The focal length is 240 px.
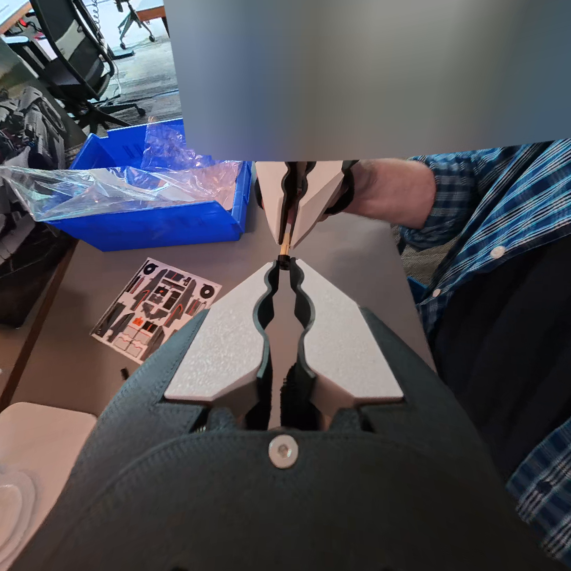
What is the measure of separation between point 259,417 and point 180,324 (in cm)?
17.3

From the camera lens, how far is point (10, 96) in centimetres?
37.0

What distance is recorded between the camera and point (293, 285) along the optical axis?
0.421ft

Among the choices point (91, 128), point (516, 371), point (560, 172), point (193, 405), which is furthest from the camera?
point (91, 128)

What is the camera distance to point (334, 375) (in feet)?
0.226

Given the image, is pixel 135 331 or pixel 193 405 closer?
pixel 193 405

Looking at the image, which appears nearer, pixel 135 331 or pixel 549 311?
pixel 549 311

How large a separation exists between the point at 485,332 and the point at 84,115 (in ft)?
9.660

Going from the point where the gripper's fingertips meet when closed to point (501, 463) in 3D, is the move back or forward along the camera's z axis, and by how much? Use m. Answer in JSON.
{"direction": "forward", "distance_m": 0.062}

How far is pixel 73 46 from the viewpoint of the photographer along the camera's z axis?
1.551m

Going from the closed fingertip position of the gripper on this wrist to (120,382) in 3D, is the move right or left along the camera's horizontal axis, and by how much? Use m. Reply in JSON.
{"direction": "left", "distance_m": 0.229}

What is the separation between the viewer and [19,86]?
14.96 inches

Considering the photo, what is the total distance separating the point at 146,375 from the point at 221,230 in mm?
339

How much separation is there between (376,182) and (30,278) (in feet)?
1.845

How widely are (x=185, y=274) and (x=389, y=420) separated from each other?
392 millimetres

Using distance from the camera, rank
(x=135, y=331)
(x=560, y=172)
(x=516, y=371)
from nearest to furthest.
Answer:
(x=560, y=172)
(x=516, y=371)
(x=135, y=331)

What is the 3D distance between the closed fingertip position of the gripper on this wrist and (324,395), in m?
0.096

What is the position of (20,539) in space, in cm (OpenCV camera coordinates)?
(-29.0, 27.9, 26.3)

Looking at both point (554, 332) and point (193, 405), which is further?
point (554, 332)

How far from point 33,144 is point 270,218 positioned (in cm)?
51.7

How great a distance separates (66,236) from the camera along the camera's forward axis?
1.503ft

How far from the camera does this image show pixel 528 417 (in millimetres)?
194

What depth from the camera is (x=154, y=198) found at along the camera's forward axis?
33.7 centimetres

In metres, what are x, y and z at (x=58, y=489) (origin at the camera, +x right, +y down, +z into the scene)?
(-0.268, 0.240, 0.283)

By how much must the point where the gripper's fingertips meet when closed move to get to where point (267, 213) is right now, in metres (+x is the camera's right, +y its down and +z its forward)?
(-0.012, -0.031, 0.003)

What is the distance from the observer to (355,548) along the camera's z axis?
38 millimetres

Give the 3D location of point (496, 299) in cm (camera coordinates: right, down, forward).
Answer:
(20.6, 1.4, 23.3)
